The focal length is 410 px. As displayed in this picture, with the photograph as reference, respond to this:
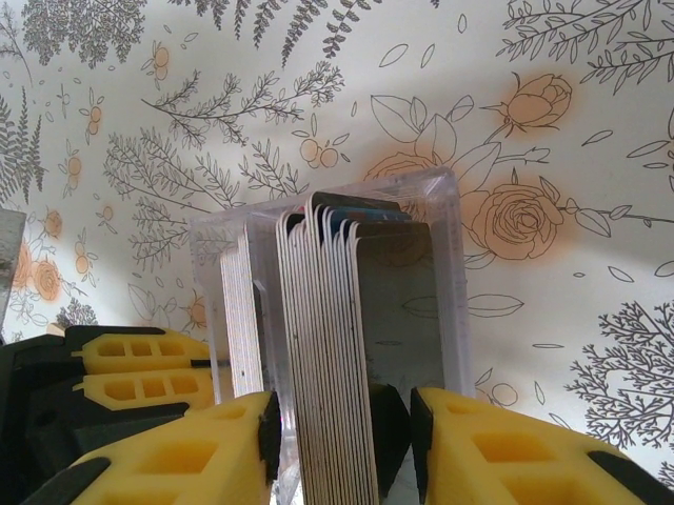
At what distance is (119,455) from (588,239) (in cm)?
13.8

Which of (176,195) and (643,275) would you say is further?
(176,195)

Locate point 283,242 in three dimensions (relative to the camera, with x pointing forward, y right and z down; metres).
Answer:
(0.097, -0.013, -0.002)

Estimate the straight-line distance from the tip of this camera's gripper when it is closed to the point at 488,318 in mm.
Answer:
76

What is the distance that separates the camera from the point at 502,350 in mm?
145

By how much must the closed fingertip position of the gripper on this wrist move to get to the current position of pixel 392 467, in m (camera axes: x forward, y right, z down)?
(0.003, 0.011, 0.015)

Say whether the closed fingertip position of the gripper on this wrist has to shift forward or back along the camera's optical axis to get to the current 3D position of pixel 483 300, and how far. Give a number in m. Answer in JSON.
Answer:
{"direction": "forward", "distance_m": 0.054}

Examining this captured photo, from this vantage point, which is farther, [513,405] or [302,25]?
[302,25]

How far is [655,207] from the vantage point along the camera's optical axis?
0.123 meters

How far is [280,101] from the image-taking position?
18.1 cm

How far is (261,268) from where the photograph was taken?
0.128 m

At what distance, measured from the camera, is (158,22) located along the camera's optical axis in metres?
0.212

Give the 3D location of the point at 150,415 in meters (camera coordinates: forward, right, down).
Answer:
(0.142, -0.066, 0.057)

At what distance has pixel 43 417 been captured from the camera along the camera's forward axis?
0.431 feet

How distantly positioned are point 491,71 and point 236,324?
4.79 inches

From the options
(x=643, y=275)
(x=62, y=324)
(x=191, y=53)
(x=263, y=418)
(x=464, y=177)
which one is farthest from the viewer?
(x=62, y=324)

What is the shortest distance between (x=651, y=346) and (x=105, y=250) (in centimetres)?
26.6

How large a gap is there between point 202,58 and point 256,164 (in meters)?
0.063

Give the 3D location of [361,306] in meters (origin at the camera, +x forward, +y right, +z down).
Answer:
(0.090, 0.005, 0.012)

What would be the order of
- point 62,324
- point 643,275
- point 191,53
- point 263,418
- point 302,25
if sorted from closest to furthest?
point 263,418
point 643,275
point 302,25
point 191,53
point 62,324

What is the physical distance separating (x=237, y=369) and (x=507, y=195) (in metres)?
0.109

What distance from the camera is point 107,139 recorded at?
237 mm

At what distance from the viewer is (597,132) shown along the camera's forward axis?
0.128 metres

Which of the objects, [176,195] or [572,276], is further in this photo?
[176,195]

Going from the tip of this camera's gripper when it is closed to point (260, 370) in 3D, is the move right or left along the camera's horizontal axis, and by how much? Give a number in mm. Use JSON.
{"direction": "left", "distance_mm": 26}

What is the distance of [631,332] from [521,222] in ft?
0.156

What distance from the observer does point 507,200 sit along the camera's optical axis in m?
0.141
